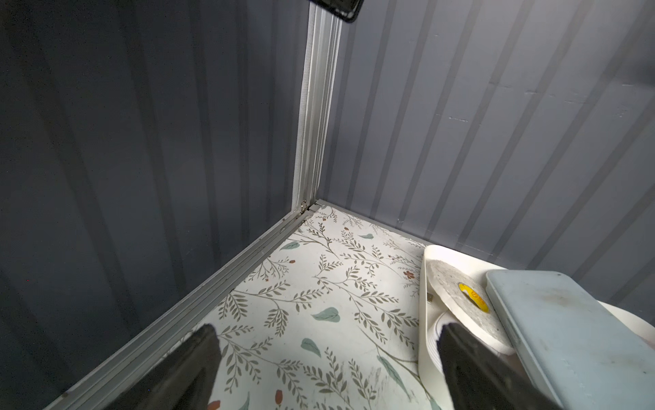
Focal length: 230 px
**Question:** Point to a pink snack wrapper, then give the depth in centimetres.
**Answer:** no pink snack wrapper visible

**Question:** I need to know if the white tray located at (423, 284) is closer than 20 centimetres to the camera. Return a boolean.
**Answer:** false

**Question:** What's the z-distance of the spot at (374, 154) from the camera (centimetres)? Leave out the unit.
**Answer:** 44

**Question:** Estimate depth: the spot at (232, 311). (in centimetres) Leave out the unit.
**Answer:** 24

